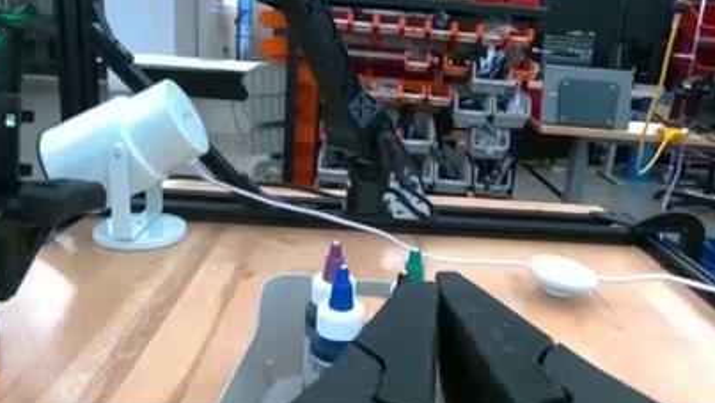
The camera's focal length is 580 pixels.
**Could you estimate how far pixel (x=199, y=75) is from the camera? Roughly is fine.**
Roughly 3.44 metres from the viewpoint.

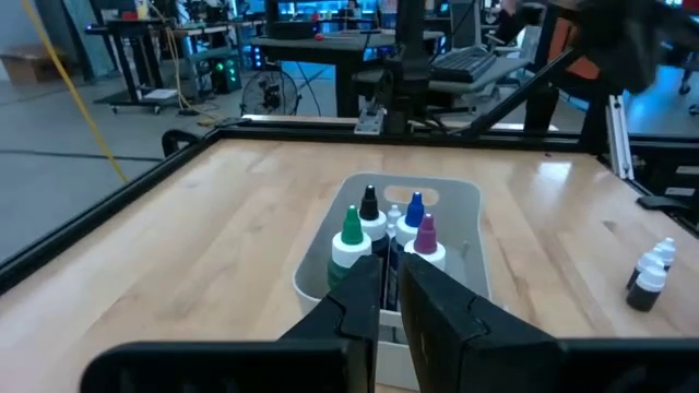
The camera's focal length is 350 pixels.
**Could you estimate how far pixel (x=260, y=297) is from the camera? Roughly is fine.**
Roughly 0.34 metres from the viewpoint.

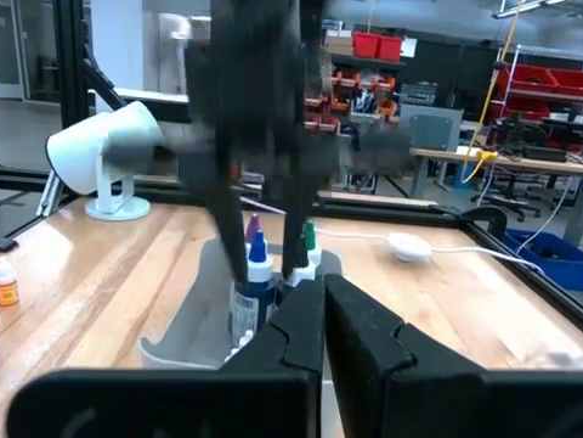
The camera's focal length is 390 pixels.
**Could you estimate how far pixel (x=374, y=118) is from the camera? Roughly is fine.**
Roughly 2.17 metres from the viewpoint.

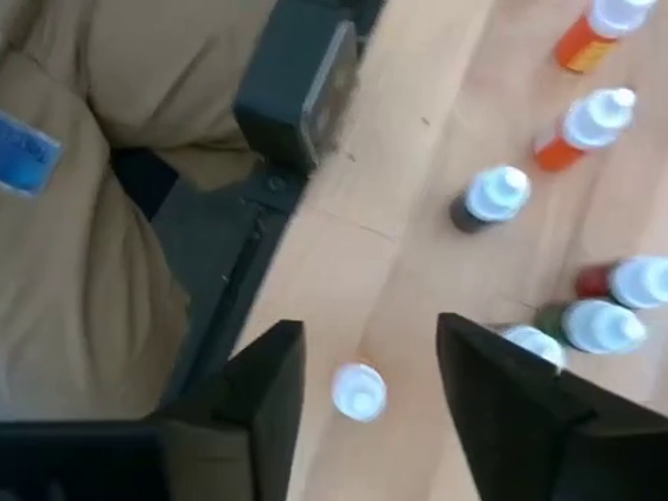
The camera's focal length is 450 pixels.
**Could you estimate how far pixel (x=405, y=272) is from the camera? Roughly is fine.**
Roughly 0.19 metres from the viewpoint.

